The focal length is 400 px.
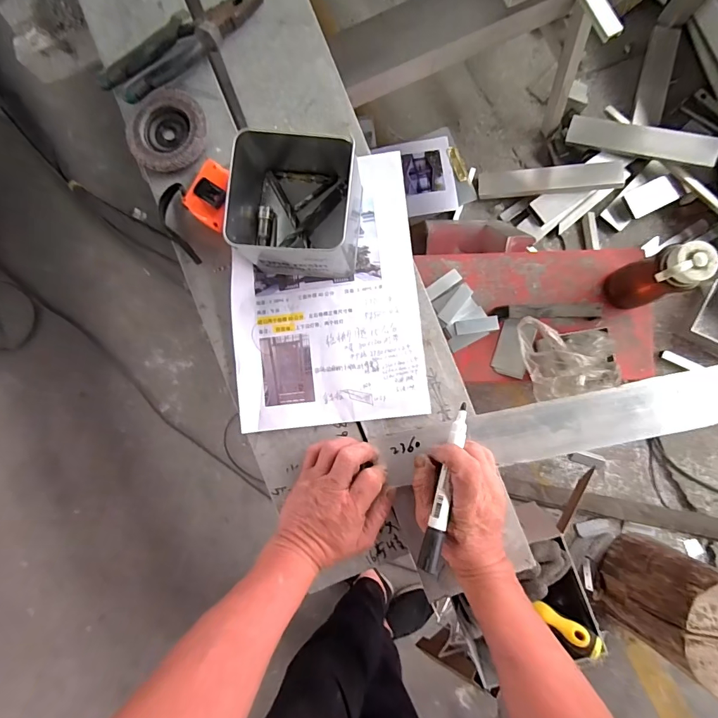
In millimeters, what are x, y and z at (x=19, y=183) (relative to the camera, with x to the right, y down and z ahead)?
(-1035, -535, 1219)

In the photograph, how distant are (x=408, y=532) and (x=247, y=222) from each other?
1.248 feet

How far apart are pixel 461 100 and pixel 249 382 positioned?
1114 millimetres

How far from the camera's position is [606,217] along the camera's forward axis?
3.521ft

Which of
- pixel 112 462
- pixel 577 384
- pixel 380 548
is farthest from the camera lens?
pixel 112 462

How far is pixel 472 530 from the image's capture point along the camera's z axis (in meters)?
0.36

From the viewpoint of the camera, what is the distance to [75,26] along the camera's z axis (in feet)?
1.88

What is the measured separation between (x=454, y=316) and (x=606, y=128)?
794mm

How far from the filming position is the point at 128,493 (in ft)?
3.76

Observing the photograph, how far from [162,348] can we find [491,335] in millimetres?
922

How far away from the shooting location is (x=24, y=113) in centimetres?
128.9

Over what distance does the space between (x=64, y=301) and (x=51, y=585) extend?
831 millimetres

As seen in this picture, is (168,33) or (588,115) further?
(588,115)

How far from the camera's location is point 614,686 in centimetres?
100.7

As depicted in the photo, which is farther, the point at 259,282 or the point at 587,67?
the point at 587,67

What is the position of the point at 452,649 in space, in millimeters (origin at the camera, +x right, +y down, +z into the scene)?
(143, 445, 611)

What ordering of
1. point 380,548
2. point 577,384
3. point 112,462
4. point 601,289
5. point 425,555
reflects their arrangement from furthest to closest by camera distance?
point 112,462 > point 601,289 > point 577,384 > point 380,548 > point 425,555

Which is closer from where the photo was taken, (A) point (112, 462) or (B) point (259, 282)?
(B) point (259, 282)

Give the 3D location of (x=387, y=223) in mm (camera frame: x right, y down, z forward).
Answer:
(32, -152, 447)

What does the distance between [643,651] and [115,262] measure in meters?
1.80

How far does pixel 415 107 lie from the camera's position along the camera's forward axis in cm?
114.0

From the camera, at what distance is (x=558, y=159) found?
3.596ft

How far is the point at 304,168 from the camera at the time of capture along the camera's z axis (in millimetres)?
447
